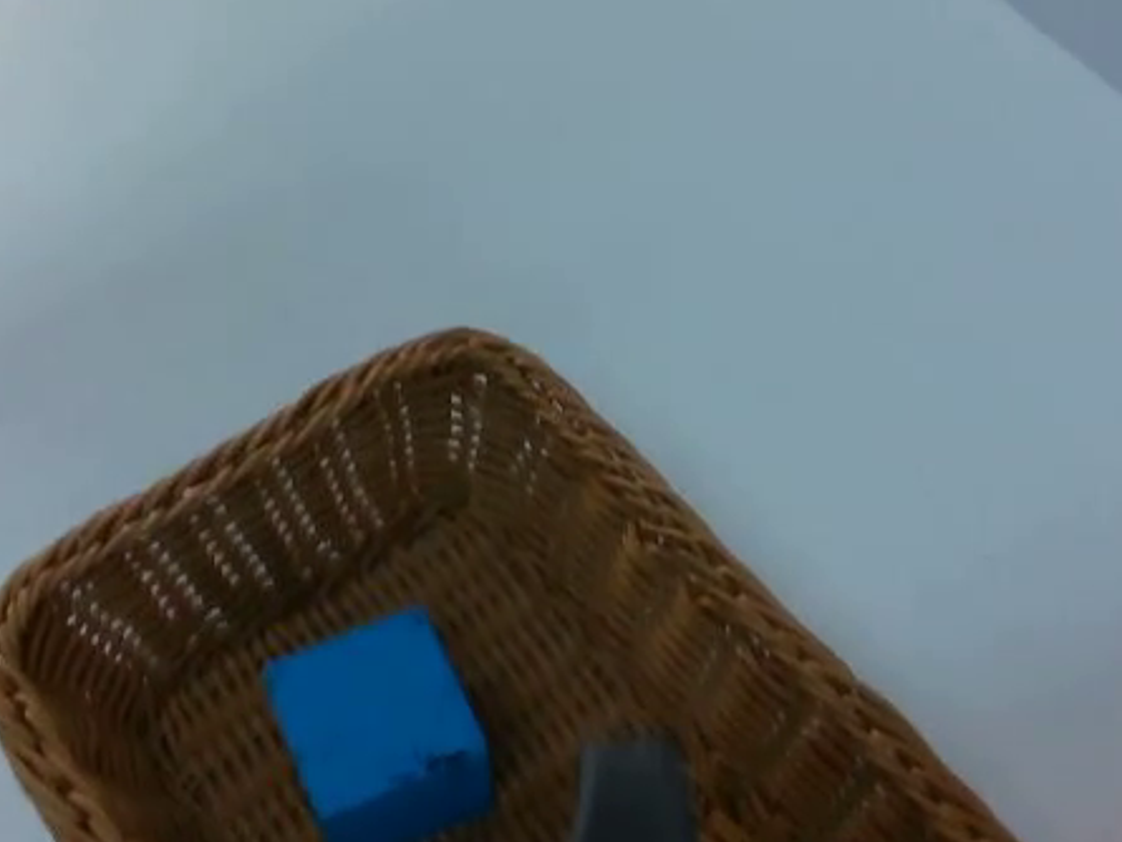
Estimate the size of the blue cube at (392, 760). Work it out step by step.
Actual size: about 6.4 cm
Edge pixels: (342, 636), (423, 837)
Size in pixels = sqrt((423 - 342)^2 + (837 - 636)^2) = 217 px
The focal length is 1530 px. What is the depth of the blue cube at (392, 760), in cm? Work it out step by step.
Distance from the camera = focal length * actual size / size in pixels = 1530 * 6.4 / 217 = 45.1 cm
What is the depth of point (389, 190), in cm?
61.1
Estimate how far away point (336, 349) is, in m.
0.568
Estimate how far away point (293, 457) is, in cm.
47.4
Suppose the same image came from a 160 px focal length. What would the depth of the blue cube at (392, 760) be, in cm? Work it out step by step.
Distance from the camera = focal length * actual size / size in pixels = 160 * 6.4 / 217 = 4.7 cm
